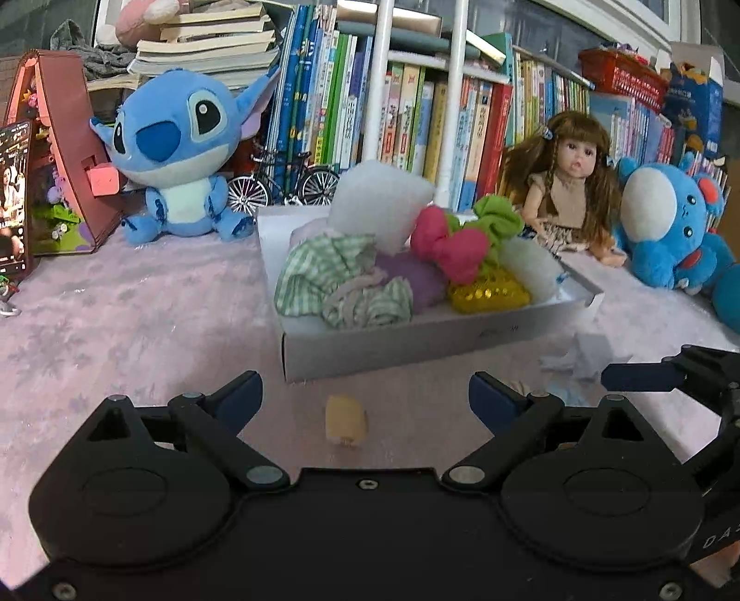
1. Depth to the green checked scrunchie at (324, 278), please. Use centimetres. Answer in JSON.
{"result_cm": 21}
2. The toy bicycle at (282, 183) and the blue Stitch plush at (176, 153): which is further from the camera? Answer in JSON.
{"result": "toy bicycle"}
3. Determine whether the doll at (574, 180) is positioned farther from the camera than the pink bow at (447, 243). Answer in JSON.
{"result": true}
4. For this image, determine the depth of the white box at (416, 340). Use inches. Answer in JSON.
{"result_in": 8}
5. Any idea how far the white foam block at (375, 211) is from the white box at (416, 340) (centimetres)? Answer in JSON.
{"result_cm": 10}
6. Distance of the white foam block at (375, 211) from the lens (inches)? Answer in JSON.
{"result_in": 10}
